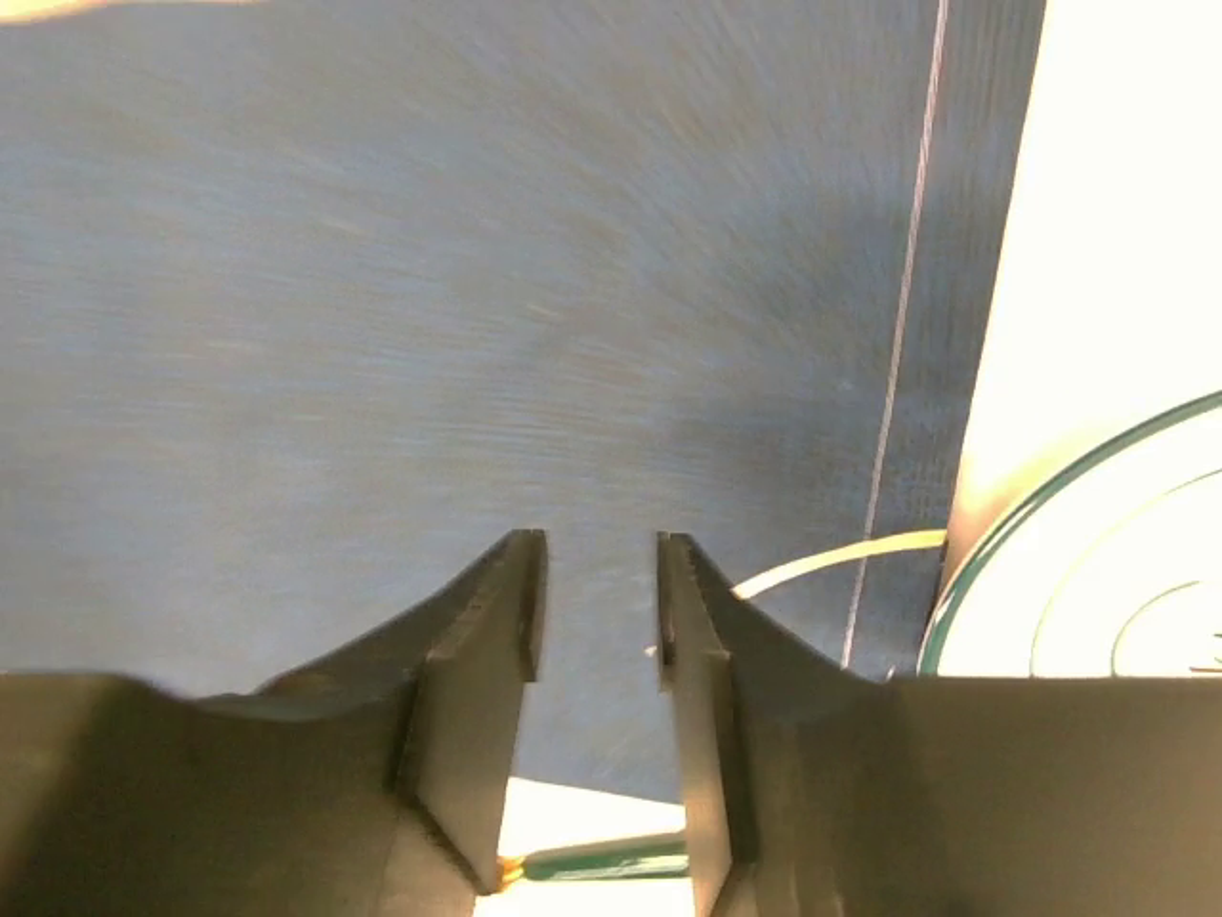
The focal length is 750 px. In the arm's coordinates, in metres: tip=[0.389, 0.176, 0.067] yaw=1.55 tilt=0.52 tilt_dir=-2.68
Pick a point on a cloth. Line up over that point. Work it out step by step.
Cloth: pixel (382, 285)
Spot straight below the gripper: (660, 447)
Offset right in the picture ≈ -0.075 m
Offset up in the picture ≈ 0.038 m
Picture right, in the arm's axes = (cos(yaw), sin(yaw)) = (cos(1.55), sin(1.55)) = (0.021, 1.000)
Picture up, in the arm's axes = (-sin(yaw), cos(yaw)) = (-1.000, 0.021)
Move = offset right × picture right + offset up × picture up = -0.075 × (0.021, 1.000) + 0.038 × (-1.000, 0.021) = (-0.040, -0.074) m
Target = tip + move = (0.389, 0.176) + (-0.040, -0.074) = (0.349, 0.102) m
Length of the move = √((-0.040)² + (-0.074)²) = 0.084 m
Lined up before moving (within 0.02 m)? 0.084 ≥ 0.02, so no
